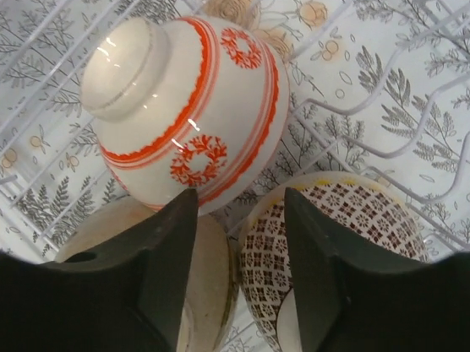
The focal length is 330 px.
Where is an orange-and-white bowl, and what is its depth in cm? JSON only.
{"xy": [187, 94], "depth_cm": 13.8}
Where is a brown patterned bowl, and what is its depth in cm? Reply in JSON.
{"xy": [357, 202], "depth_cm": 17.9}
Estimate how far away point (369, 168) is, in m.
0.23
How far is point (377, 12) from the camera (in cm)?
22.1
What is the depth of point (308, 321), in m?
0.10
